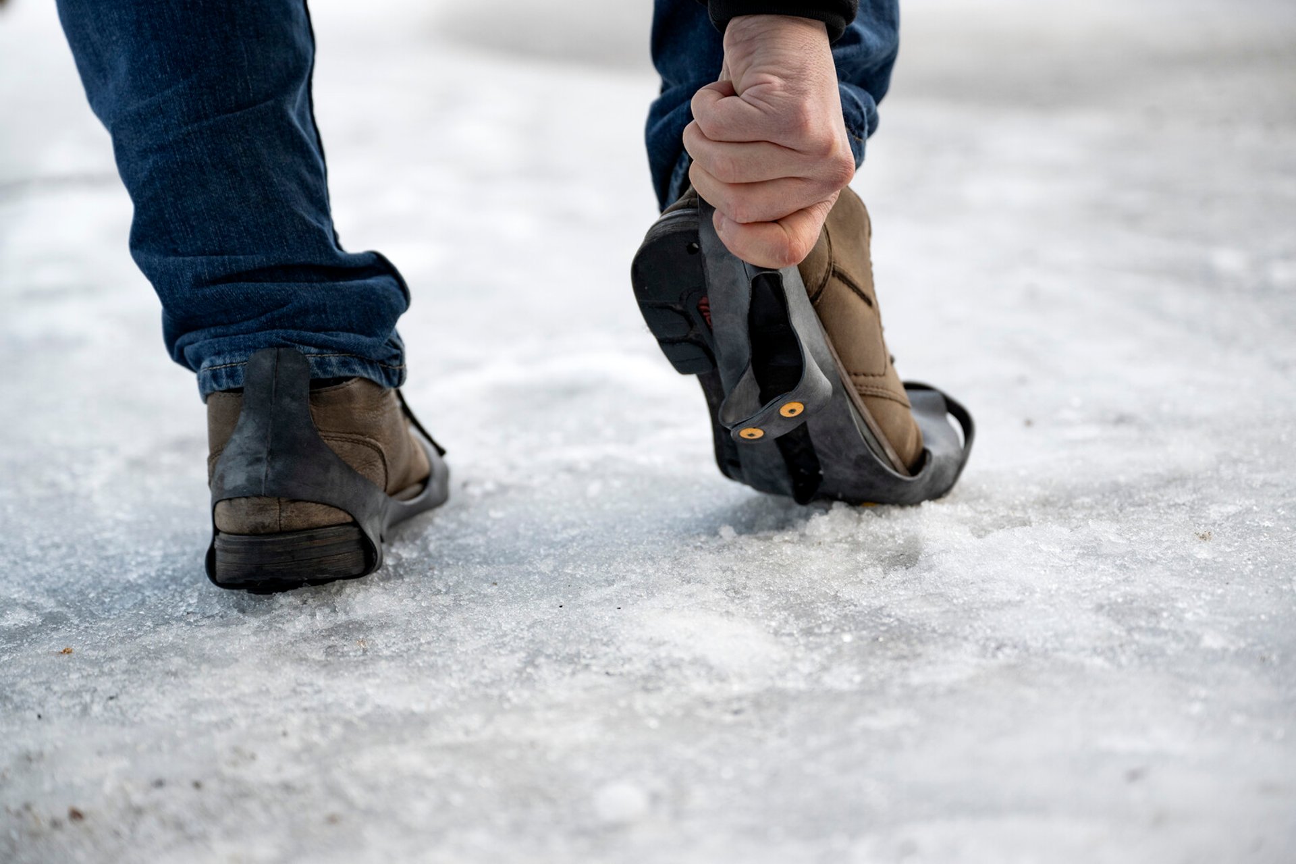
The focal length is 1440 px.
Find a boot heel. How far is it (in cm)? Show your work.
Pixel: (674, 291)
Edge pixels: (663, 219), (687, 373)
Span in pixels = sqrt((687 - 663)**2 + (373 - 219)**2) = 156 px
Real span ~ 8.2 cm
Depth = focal length * real span / span in pixels = 1440 * 8.2 / 156 = 75.7 cm
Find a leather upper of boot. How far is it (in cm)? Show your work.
Pixel: (854, 319)
Edge pixels: (823, 225), (916, 466)
Span in pixels = sqrt((916 - 823)**2 + (466 - 225)**2) = 258 px
Real span ~ 14.6 cm
Depth = focal length * real span / span in pixels = 1440 * 14.6 / 258 = 81.5 cm
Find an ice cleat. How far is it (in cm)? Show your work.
Pixel: (797, 366)
Edge pixels: (655, 225), (935, 497)
Span in pixels = sqrt((935 - 655)**2 + (497 - 225)**2) = 390 px
Real span ~ 21.5 cm
Depth = focal length * real span / span in pixels = 1440 * 21.5 / 390 = 79.4 cm
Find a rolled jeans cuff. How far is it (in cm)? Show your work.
Pixel: (318, 364)
Edge pixels: (198, 374), (403, 367)
Span in pixels = sqrt((403 - 198)**2 + (374 - 367)**2) = 205 px
Real span ~ 11.1 cm
Depth = focal length * real span / span in pixels = 1440 * 11.1 / 205 = 78.0 cm
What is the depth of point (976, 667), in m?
0.66
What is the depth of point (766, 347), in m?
0.76
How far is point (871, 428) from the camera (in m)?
0.82
